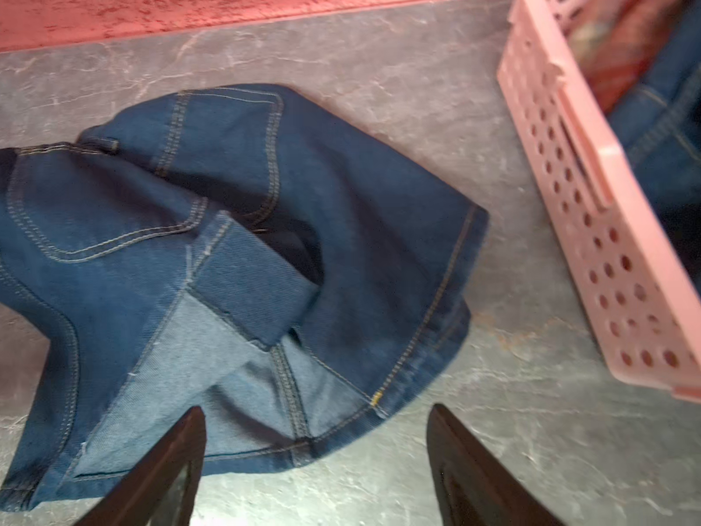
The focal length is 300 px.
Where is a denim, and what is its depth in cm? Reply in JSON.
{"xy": [234, 260], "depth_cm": 21.2}
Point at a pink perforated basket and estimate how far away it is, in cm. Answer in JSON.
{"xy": [663, 347], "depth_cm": 14.3}
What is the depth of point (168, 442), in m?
0.078
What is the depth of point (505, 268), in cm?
21.9
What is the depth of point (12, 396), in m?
0.277
